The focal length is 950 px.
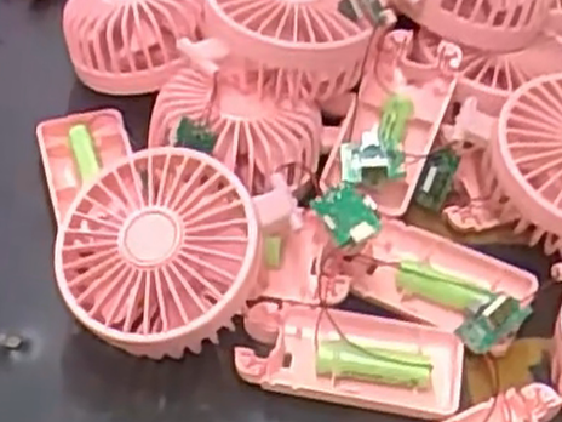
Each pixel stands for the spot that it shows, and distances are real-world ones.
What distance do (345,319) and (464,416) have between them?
0.227 ft

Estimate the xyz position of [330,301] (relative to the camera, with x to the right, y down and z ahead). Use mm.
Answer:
(22, 40, 426)

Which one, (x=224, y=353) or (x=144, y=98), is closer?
(x=224, y=353)

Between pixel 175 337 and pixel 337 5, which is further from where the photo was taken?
pixel 337 5

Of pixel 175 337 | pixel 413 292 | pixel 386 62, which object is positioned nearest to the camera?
pixel 175 337

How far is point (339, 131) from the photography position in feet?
1.620

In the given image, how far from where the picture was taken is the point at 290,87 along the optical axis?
1.540 ft

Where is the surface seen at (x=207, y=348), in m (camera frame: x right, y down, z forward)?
(-0.032, 0.060, 0.413)

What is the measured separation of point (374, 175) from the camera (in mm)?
453

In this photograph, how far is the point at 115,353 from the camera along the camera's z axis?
1.384 feet

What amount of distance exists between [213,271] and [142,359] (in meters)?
0.055

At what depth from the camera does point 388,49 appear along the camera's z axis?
0.490 m

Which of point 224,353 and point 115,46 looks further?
point 115,46

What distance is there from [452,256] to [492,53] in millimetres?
127

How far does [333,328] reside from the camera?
41.9cm

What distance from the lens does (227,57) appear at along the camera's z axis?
0.462 metres

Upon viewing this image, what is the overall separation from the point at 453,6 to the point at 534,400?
0.702ft

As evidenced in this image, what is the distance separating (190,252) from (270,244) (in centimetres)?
4.8

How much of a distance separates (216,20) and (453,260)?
0.165 meters

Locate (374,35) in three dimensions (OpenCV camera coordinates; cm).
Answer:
(4.6, -8.6, 46.6)

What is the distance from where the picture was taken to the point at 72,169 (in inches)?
19.86

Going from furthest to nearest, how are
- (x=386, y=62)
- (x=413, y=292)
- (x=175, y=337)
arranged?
(x=386, y=62)
(x=413, y=292)
(x=175, y=337)

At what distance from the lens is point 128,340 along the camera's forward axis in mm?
388
